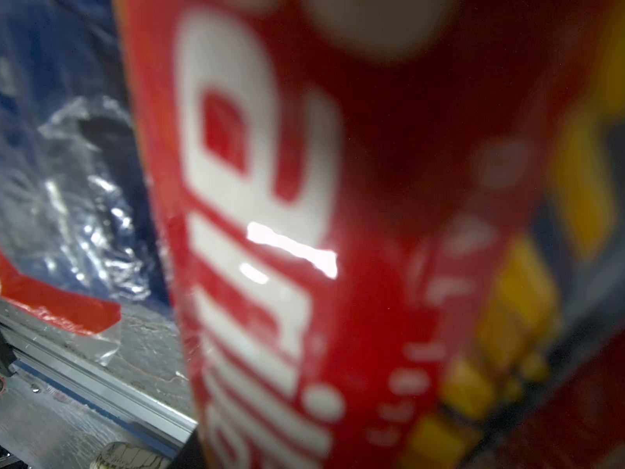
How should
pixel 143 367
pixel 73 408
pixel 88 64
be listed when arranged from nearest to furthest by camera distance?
1. pixel 88 64
2. pixel 143 367
3. pixel 73 408

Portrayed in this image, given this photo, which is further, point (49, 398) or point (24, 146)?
point (49, 398)

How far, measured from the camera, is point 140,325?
0.135 meters

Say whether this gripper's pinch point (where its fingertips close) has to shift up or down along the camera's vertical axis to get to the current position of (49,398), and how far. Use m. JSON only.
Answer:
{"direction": "down", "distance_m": 0.099}

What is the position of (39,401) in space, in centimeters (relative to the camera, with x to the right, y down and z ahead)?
(-28.5, 16.3, 25.9)

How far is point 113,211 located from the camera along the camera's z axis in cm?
4.8

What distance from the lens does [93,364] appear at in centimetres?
18.0

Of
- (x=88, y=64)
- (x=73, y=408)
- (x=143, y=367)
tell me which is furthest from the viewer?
(x=73, y=408)

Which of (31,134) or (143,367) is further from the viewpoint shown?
(143,367)

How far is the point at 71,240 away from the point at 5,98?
0.025 meters

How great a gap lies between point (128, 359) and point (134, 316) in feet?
0.154

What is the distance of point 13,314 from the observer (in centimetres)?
18.8

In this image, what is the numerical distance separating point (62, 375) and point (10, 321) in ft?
0.186

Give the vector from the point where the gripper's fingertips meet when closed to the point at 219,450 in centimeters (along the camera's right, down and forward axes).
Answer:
(-1.3, -0.9, -4.1)

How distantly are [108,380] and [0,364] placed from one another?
14.4 centimetres

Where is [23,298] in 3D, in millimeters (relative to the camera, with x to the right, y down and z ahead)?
(-97, 20, 83)

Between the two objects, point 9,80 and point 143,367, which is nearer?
point 9,80

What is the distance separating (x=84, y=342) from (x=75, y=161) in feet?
0.610

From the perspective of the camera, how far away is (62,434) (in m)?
0.292

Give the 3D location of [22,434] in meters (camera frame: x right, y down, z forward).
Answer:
(-0.466, 0.301, 0.395)

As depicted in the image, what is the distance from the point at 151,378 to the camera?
0.159 meters

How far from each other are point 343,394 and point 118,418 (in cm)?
26.6

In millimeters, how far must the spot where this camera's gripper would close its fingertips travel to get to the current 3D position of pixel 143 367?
119

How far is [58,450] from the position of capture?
1.135 ft

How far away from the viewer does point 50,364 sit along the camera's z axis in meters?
0.208

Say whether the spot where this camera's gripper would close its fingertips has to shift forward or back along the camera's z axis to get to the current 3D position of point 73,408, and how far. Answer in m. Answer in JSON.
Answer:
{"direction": "forward", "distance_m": 0.134}

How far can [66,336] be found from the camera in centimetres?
17.4
